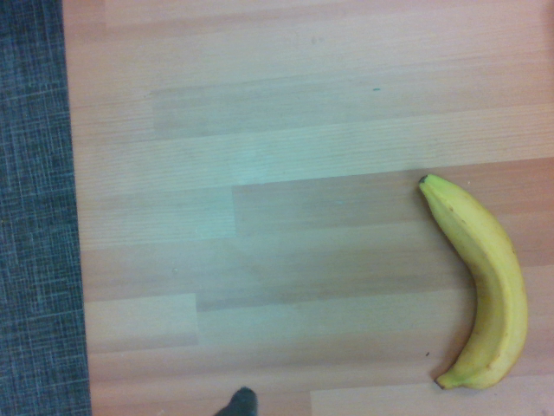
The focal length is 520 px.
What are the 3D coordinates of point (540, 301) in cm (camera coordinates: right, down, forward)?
(20.5, 7.2, 41.1)

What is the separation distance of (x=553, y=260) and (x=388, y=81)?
0.625ft

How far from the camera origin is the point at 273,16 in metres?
0.427

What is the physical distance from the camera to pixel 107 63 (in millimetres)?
429

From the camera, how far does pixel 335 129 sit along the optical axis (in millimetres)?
422

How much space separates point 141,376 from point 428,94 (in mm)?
319

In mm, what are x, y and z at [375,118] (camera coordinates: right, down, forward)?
(79, -72, 421)

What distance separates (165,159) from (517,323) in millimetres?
290

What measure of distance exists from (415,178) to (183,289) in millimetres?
205

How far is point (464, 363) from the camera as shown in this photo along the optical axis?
39.4 centimetres

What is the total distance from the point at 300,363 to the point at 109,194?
204mm

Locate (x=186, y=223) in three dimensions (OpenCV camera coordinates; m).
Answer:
(-0.073, 0.012, 0.422)

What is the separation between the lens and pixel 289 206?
0.420 metres

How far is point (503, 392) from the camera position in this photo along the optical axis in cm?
40.9

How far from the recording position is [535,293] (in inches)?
16.21

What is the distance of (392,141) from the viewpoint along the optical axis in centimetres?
42.0

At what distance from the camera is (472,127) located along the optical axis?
0.419m

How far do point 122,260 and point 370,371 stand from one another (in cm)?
21.5
